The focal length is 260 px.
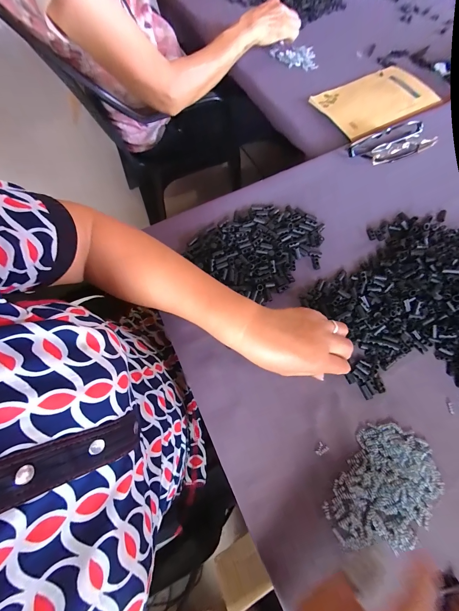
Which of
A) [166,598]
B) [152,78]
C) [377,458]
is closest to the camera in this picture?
[377,458]

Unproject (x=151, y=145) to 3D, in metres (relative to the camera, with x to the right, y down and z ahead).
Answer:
(-0.215, -0.439, 0.713)

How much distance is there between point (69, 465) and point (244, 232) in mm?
334

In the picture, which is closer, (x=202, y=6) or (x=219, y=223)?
(x=219, y=223)

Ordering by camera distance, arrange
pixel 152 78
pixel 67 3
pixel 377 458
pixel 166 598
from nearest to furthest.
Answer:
pixel 377 458 → pixel 67 3 → pixel 152 78 → pixel 166 598

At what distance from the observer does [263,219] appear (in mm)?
404

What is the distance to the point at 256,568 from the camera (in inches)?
20.62

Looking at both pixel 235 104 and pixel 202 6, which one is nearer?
pixel 235 104

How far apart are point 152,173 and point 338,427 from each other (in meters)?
0.818

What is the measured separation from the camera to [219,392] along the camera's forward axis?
32.5cm

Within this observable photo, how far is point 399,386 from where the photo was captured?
327 millimetres

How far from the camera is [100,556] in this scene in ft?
0.566

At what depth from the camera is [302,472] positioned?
0.994ft

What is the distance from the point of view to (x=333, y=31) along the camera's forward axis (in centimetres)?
62.2

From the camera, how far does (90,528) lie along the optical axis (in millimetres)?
177

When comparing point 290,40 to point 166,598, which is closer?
point 290,40

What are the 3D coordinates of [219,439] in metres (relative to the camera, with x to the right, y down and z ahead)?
(-0.012, 0.161, 0.311)

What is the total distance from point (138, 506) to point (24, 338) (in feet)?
0.522

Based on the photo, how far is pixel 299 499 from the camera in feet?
0.966

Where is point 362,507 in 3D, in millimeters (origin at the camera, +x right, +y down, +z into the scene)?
(146, 222, 285)

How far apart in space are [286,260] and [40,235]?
29.3cm

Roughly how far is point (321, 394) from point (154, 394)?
0.665 feet

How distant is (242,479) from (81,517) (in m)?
0.177
